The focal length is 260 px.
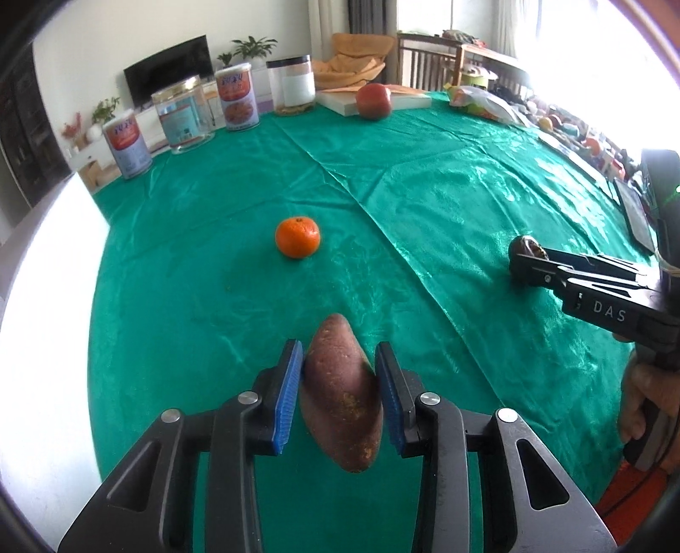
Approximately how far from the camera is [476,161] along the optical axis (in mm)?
291

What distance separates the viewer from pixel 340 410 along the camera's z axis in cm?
9.4

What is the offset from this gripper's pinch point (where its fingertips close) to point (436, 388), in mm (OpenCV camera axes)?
(58, 27, 6)

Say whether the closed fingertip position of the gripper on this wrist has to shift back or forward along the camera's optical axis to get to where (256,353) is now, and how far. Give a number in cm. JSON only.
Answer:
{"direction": "forward", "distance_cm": 2.5}

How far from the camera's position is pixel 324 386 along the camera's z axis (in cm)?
10.2

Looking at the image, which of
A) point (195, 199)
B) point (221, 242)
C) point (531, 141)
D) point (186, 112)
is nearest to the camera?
point (221, 242)

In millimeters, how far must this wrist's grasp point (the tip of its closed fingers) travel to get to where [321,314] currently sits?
43

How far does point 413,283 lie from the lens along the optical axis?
18.1 centimetres

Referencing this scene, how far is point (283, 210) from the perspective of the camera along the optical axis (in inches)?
9.26

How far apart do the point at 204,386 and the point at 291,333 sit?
0.224 feet

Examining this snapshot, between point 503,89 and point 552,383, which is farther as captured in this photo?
point 503,89

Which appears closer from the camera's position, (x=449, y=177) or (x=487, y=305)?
(x=487, y=305)

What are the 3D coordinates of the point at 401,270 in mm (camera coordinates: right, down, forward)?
(47, -8, 188)

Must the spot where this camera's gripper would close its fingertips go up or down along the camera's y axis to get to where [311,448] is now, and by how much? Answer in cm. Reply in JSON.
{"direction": "down", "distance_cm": 5.5}

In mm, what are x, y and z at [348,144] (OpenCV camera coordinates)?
(15, -182, 317)

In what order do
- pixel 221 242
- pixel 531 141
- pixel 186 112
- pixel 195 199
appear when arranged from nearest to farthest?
pixel 221 242
pixel 195 199
pixel 186 112
pixel 531 141

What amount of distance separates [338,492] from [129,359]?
0.573 feet

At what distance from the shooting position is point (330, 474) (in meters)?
0.112

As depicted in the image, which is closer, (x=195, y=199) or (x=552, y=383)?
(x=552, y=383)

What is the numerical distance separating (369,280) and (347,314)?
31 millimetres

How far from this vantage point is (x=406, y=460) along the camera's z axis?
0.373 feet

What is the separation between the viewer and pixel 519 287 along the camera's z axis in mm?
173

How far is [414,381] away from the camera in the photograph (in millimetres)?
87

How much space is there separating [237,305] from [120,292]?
0.138 m

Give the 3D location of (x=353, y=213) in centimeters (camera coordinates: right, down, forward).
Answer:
(1.5, -6.1, 22.8)

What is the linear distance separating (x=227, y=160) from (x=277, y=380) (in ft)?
1.092

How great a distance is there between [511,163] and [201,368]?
1.442ft
